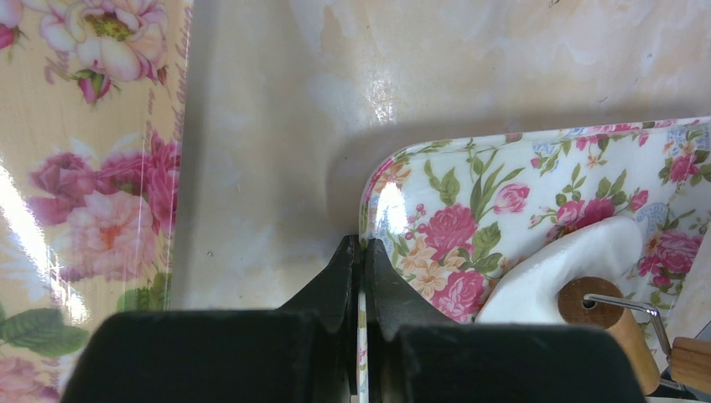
**Question:** Where should a text box go to avoid covering the white floral tray seen at <469, 201>, right or left?
**Answer:** left

**Question:** Is the white floral tray seen at <469, 201> neither left of the centre nor in the exact middle of the photo?
**Answer:** yes

